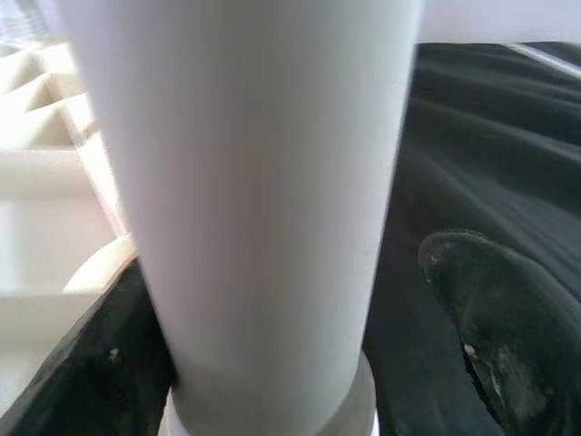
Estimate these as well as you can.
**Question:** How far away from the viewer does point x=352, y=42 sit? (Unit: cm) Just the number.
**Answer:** 4.2

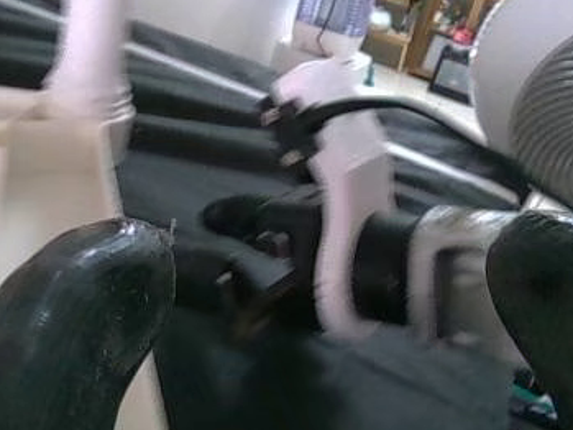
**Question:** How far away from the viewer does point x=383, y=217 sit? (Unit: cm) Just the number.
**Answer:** 29.2

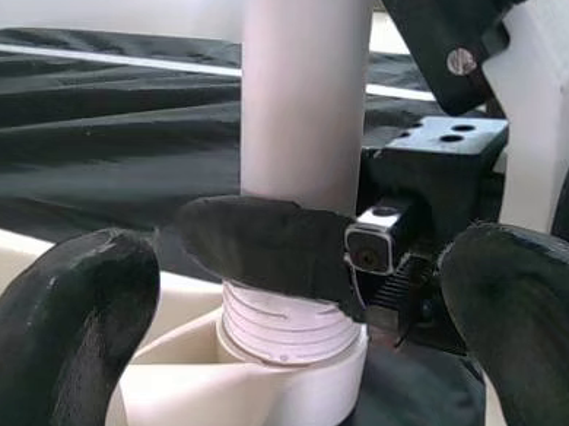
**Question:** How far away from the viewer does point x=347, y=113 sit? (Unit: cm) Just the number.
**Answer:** 16.3

